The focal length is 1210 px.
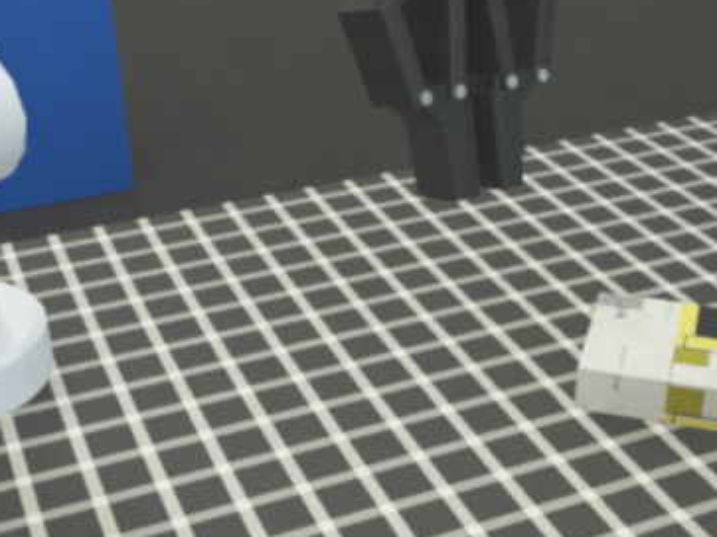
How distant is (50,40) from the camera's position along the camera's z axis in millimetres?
2675

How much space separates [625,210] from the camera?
82.7 centimetres

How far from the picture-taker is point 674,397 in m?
0.599

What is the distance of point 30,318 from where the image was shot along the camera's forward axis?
645 mm

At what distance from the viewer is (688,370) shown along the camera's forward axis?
0.603 metres
